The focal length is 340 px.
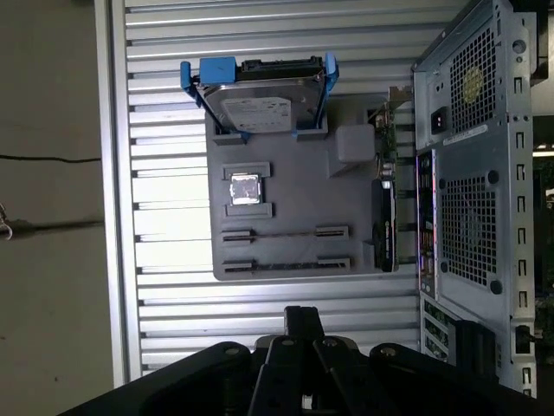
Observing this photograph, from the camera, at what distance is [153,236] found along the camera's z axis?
417 millimetres

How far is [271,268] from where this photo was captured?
40.2 cm

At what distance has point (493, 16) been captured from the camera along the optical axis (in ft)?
0.80

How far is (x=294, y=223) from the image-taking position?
402 millimetres

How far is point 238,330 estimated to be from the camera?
414 mm

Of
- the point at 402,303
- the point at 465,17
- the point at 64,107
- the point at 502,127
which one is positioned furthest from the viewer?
the point at 64,107

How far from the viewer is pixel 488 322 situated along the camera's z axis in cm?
26.1

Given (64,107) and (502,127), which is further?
(64,107)

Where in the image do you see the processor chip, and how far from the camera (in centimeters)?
[246,187], 39.2 centimeters

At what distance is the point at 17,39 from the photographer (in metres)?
1.25

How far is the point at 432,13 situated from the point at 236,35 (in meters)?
0.23

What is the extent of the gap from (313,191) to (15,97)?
137.7 centimetres

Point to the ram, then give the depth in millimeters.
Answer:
(286,263), 402 millimeters

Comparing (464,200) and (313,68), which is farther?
(464,200)

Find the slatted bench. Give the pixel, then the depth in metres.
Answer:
[260, 35], 0.409 metres

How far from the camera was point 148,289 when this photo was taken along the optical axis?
41.7 cm

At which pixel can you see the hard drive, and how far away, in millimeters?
(260, 107), 308 millimeters

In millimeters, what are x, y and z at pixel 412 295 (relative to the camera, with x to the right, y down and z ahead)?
(161, 100, 405)

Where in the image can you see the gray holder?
(294, 195)

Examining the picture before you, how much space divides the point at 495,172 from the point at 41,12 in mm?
1599

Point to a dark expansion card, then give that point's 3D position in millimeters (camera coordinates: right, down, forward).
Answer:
(385,225), at (104, 13, 329)

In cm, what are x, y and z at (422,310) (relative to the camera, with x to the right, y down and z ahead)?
(16.7, 11.4, 39.1)

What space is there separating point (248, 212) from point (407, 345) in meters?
0.25
